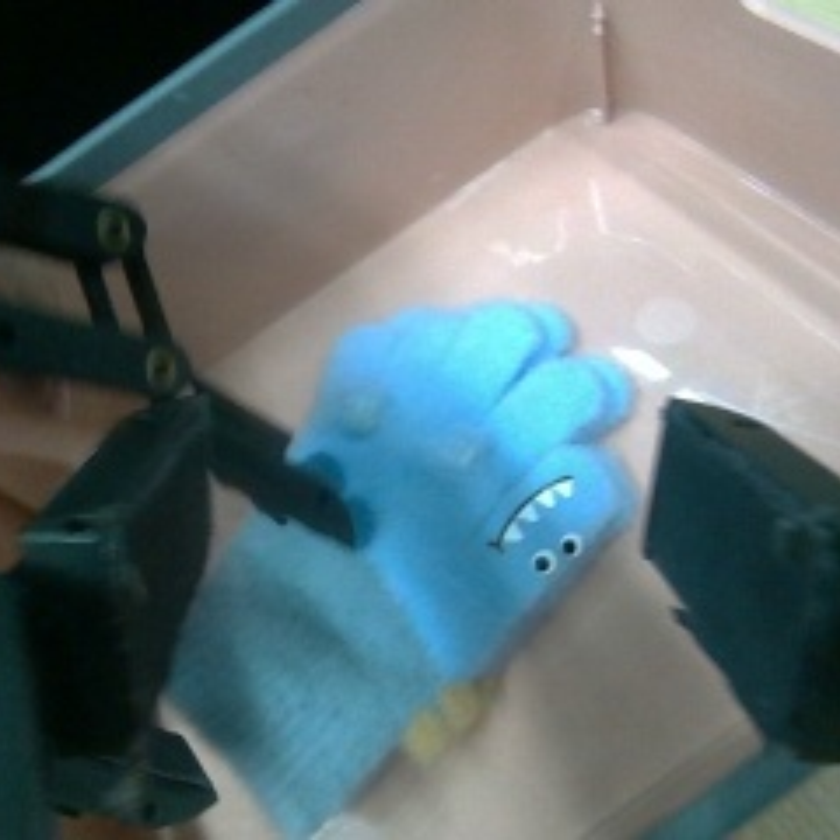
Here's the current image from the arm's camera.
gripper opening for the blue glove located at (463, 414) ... 8.1 centimeters
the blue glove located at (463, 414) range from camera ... 19.4 centimeters
